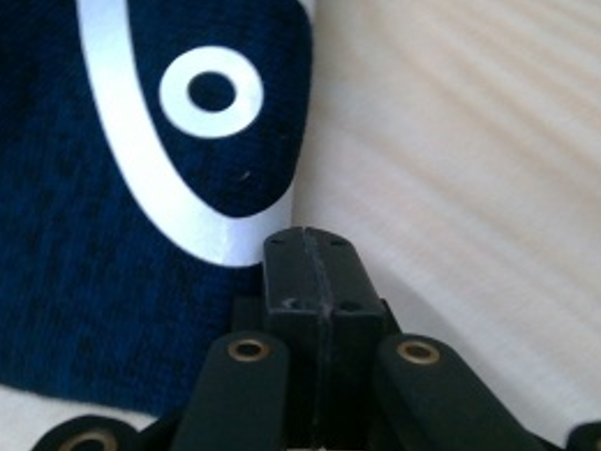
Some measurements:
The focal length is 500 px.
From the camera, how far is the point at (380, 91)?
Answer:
149 mm.
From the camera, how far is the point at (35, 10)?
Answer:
136 mm.
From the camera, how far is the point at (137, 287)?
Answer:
105 mm.
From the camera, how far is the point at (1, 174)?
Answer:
126 mm.
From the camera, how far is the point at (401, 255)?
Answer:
131 mm.
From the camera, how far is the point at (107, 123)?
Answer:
124 mm.
